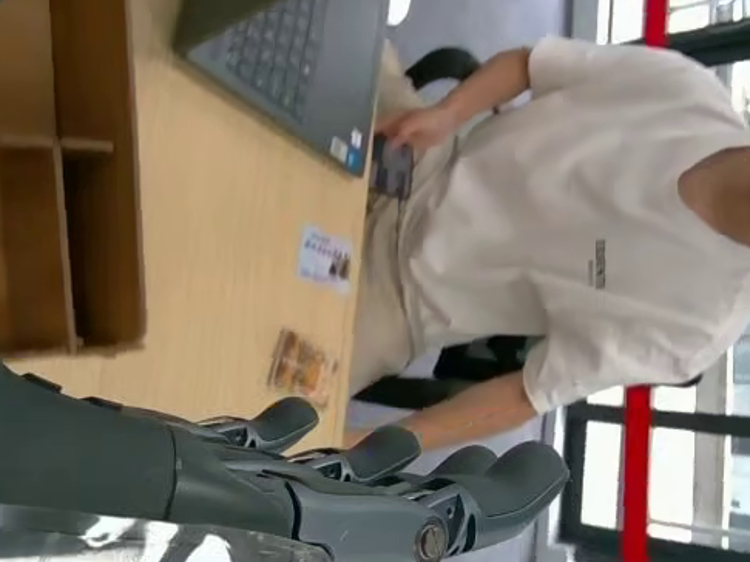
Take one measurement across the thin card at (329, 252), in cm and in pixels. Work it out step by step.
Real span: about 5.1 cm
Edge pixels: (318, 282), (336, 236)
Apparent span = sqrt((336 - 318)^2 + (282 - 236)^2) = 49 px
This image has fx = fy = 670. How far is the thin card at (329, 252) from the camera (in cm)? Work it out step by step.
Depth = focal length * real span / apparent span = 670 * 5.1 / 49 = 69.7 cm
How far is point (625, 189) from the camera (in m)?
0.892
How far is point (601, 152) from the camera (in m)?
0.906
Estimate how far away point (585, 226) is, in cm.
92.5
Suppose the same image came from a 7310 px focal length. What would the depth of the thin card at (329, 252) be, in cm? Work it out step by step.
Depth = focal length * real span / apparent span = 7310 * 5.1 / 49 = 760.8 cm
